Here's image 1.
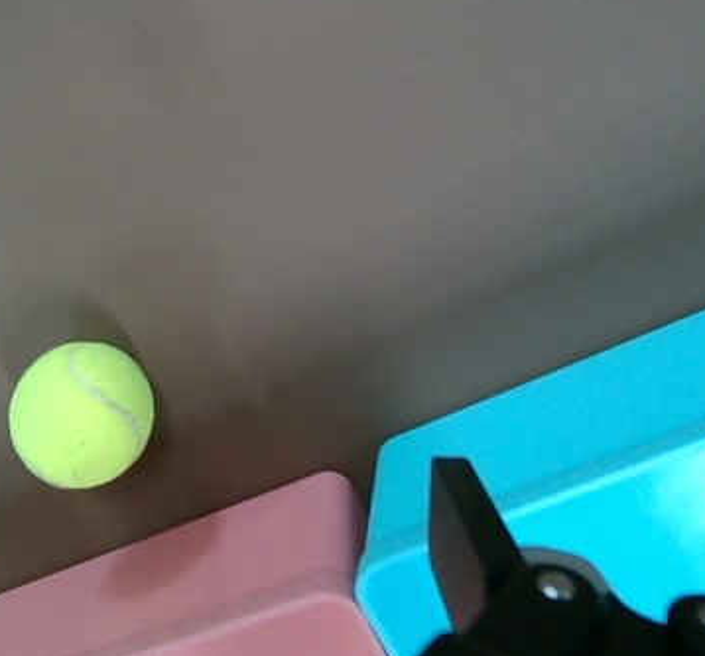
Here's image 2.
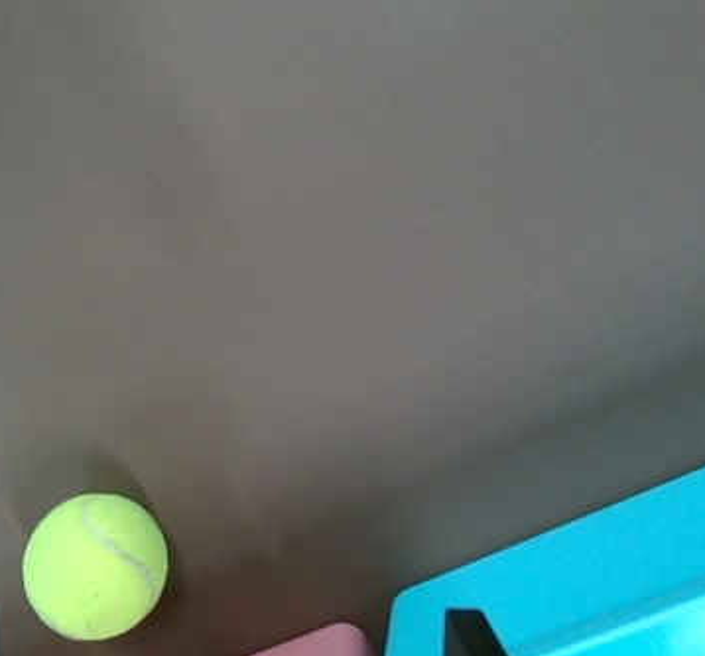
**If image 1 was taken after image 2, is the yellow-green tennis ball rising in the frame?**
Yes

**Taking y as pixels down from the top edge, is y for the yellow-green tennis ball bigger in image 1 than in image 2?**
No

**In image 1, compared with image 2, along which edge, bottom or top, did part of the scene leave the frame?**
Top

